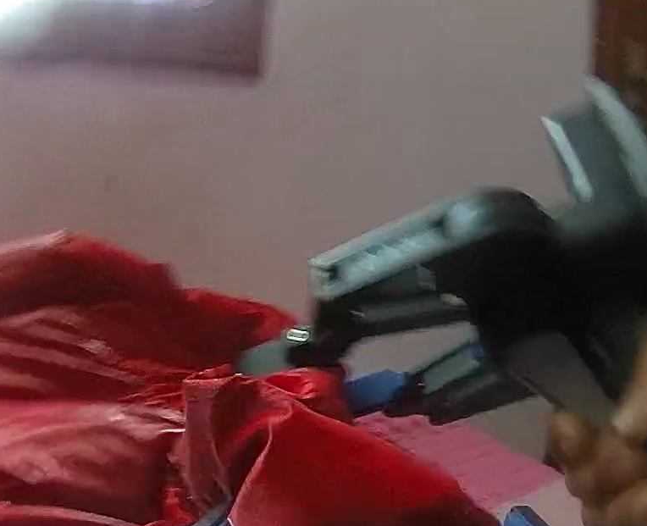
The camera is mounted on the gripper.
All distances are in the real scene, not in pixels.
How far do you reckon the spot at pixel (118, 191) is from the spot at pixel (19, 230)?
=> My estimate is 0.101 meters.
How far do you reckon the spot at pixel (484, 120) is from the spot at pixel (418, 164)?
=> My estimate is 0.128 meters.
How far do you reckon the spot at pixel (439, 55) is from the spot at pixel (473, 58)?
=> My estimate is 0.058 meters.
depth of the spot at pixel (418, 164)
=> It's about 0.763 meters away.
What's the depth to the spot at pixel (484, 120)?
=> Its depth is about 0.813 meters.
